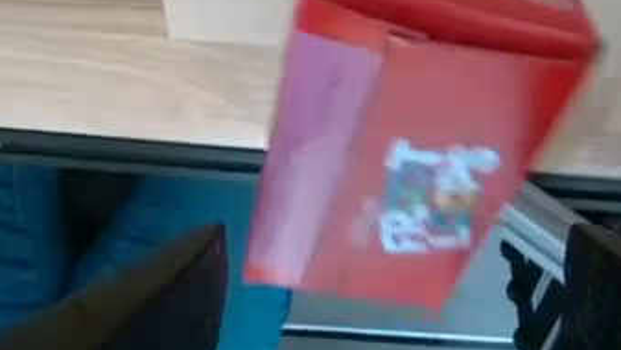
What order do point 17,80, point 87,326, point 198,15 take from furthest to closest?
point 17,80
point 198,15
point 87,326

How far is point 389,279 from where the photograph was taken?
0.121m

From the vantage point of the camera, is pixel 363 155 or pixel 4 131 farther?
pixel 4 131

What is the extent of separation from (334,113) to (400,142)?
0.040ft

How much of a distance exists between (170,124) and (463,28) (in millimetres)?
203

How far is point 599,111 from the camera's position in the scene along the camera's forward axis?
242 millimetres

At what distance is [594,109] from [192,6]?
0.168 meters

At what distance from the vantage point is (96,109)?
0.877 ft

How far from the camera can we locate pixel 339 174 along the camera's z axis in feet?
0.340

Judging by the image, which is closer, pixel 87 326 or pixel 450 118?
pixel 87 326

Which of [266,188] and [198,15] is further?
[198,15]

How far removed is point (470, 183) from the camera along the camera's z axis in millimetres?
103

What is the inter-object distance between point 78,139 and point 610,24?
22.9 centimetres

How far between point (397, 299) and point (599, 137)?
172 mm

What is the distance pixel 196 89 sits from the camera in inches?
10.01

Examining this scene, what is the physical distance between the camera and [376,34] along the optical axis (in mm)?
85

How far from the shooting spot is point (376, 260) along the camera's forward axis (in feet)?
0.385

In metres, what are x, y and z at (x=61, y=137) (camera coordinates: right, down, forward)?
(-0.112, -0.018, 0.276)

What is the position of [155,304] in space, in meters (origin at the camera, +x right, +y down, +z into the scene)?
(-0.019, 0.016, 0.077)

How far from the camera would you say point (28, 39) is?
24.3 centimetres

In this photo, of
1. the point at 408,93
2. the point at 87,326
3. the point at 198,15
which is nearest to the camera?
the point at 87,326

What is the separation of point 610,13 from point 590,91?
0.036m

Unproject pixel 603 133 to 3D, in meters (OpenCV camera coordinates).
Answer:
(0.127, -0.018, 0.250)
